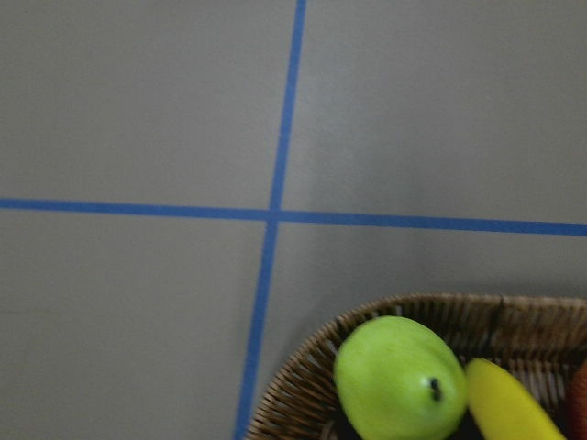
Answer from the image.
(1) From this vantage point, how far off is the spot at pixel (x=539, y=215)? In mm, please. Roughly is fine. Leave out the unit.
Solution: 318
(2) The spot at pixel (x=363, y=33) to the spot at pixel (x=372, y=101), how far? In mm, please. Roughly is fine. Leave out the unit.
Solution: 75
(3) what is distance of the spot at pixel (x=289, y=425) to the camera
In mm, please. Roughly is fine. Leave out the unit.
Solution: 235
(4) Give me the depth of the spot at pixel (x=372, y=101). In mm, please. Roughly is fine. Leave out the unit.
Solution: 360
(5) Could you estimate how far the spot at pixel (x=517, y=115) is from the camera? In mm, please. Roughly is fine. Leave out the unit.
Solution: 351
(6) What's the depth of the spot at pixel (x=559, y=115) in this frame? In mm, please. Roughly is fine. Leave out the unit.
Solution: 350
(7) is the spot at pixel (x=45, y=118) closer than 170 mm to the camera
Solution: nope
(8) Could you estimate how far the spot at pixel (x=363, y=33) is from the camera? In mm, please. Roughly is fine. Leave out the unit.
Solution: 387
